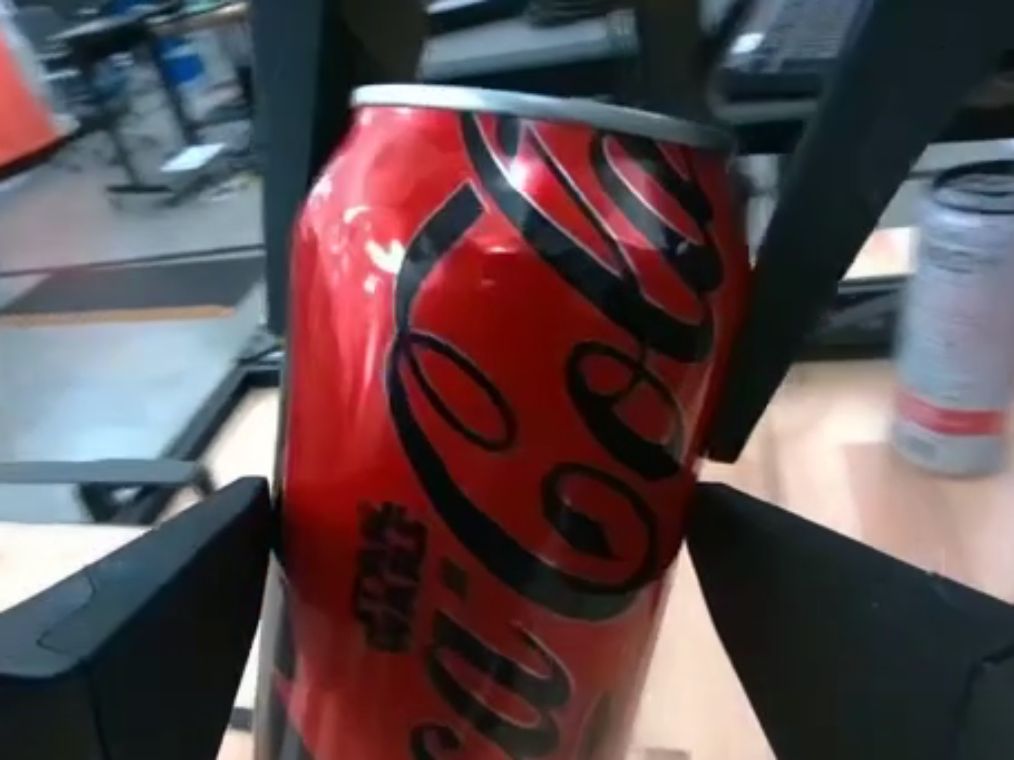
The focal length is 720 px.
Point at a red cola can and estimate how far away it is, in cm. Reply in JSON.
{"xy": [522, 246], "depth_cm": 8.0}
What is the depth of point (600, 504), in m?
0.087
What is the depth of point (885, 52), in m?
0.084
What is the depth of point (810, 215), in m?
0.090
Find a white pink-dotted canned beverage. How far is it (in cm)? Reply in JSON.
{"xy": [1001, 208], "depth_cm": 31.4}
